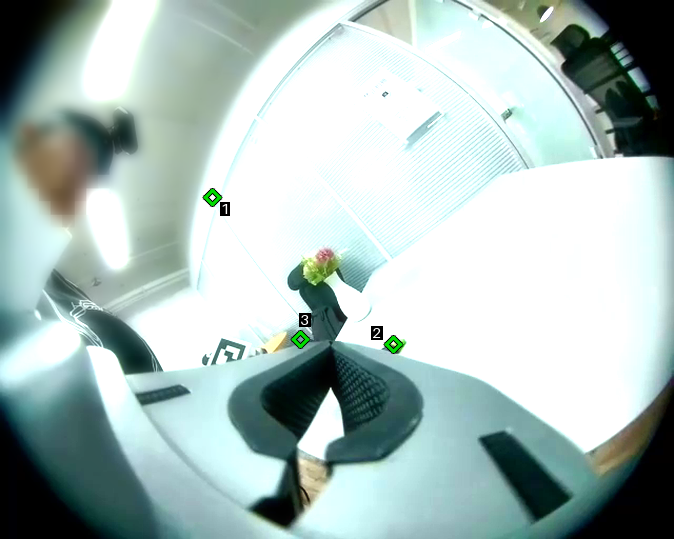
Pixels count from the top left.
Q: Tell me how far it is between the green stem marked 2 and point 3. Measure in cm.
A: 168.9
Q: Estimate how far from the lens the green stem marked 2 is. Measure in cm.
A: 30.5
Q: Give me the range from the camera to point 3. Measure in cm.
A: 175.0
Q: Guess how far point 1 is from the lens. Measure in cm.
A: 154.8
